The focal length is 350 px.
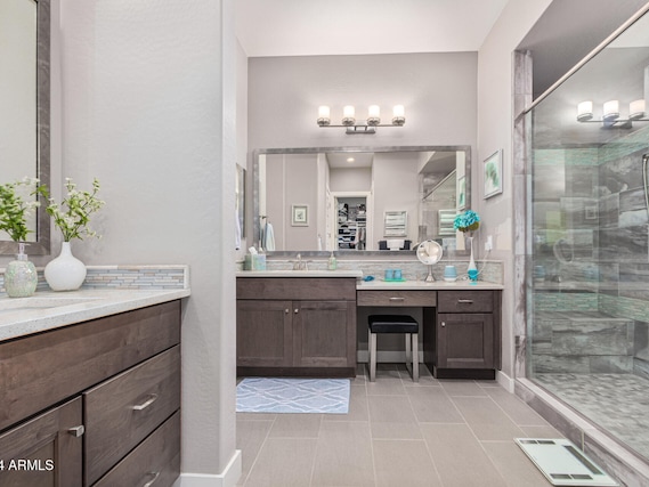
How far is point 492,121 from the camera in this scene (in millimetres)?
2946

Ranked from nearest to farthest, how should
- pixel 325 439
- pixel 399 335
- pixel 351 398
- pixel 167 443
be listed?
1. pixel 167 443
2. pixel 325 439
3. pixel 351 398
4. pixel 399 335

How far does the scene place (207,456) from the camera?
146cm

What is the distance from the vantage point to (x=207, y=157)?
148cm

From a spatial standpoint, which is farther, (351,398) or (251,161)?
(251,161)

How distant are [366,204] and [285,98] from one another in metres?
1.31

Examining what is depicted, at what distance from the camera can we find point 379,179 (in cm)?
338

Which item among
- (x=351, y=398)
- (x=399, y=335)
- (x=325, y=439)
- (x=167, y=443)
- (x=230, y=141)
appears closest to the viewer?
(x=167, y=443)

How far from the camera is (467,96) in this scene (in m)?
3.31

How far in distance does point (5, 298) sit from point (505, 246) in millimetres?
2908

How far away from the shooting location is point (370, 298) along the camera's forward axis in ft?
9.32

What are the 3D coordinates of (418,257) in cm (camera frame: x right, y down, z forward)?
(88, 13, 326)

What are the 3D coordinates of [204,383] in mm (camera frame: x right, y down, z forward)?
(-489, 575, 1455)

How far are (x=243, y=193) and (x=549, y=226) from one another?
262 cm

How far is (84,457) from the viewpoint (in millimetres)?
927

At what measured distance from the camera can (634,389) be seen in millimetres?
2307

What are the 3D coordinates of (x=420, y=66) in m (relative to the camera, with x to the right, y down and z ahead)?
(0.93, -1.71, 3.35)

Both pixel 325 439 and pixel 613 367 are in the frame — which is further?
pixel 613 367

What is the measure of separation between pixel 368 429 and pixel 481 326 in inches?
50.9

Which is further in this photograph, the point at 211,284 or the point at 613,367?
the point at 613,367

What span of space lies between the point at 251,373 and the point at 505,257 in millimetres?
2264

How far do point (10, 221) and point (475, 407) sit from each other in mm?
2621

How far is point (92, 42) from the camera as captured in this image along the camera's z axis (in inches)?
60.7
